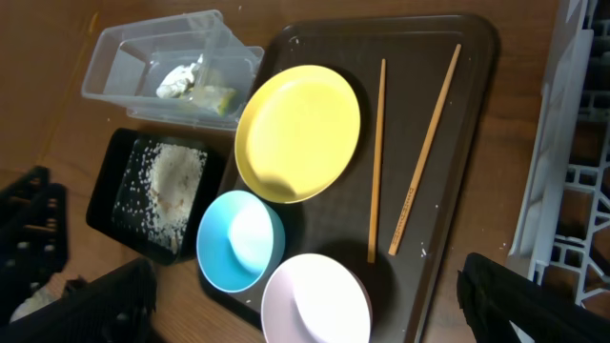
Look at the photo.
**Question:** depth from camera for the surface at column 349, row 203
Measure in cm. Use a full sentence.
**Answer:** From the lens, the surface at column 349, row 203 is about 35.6 cm away.

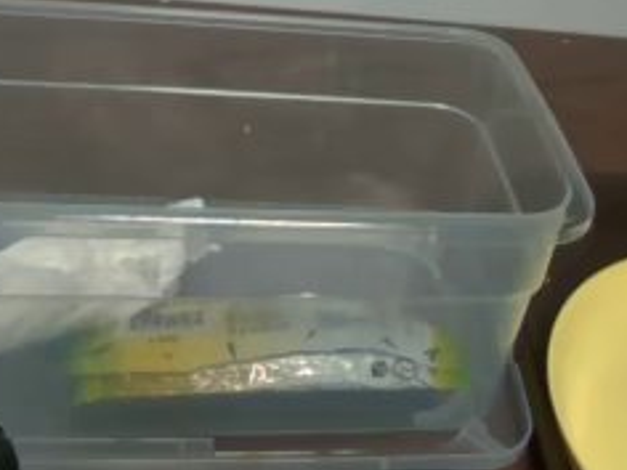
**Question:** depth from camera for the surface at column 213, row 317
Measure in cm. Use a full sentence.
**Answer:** From the lens, the surface at column 213, row 317 is about 26.8 cm away.

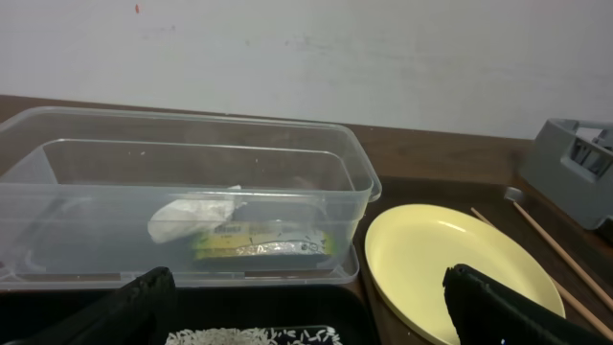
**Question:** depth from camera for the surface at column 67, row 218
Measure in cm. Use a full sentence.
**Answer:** From the lens, the surface at column 67, row 218 is about 22.9 cm away.

